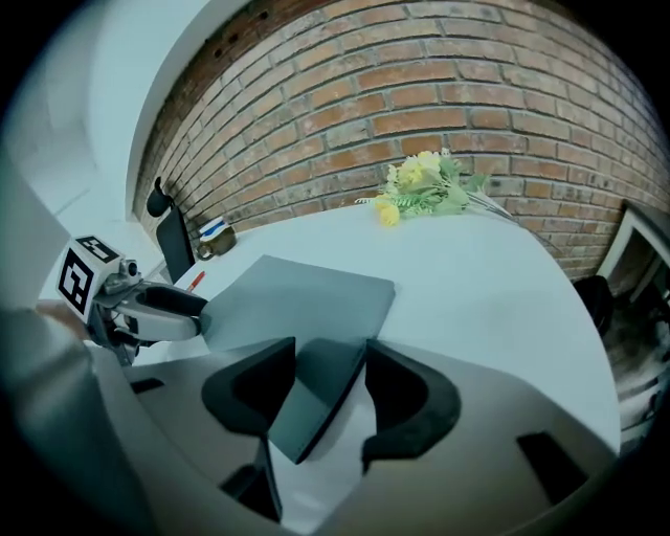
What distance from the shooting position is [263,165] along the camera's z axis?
45.2 cm

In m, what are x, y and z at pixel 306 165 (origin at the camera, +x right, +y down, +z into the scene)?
(-0.077, -0.290, 0.422)

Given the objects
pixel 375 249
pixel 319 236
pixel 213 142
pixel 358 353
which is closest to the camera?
pixel 358 353

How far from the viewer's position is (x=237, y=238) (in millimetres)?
474

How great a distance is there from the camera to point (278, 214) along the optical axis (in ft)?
1.859

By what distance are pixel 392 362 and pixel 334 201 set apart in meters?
0.475

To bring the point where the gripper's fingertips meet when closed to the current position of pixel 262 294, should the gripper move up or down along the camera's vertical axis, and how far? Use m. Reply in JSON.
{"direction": "up", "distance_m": 0.022}

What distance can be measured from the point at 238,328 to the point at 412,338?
0.502 ft

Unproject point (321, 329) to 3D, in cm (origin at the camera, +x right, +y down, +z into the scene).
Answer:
(-0.8, 4.9, 11.5)

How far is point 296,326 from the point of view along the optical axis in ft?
0.396

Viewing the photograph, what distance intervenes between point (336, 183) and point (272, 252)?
287 millimetres

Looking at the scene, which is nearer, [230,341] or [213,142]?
[230,341]

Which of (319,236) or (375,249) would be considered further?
(319,236)

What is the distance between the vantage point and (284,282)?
0.153 meters

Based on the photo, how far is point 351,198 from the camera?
1.481ft

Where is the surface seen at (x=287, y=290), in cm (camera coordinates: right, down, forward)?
(-4.2, 2.5, 14.5)

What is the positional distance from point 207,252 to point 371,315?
1.566 feet

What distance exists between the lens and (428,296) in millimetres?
126

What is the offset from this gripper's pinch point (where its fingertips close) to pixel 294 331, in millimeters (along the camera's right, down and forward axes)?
(-23, 0, 12)

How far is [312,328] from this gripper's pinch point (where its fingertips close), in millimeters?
14

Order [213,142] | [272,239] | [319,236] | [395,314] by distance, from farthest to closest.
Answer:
1. [213,142]
2. [272,239]
3. [319,236]
4. [395,314]

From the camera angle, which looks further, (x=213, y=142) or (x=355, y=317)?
(x=213, y=142)

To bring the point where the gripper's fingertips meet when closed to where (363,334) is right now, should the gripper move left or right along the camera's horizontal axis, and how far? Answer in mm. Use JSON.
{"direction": "right", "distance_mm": 29}

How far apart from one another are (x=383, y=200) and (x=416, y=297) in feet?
0.553

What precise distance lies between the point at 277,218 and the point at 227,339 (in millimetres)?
528

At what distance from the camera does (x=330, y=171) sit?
41.5 centimetres

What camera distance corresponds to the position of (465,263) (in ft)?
0.447
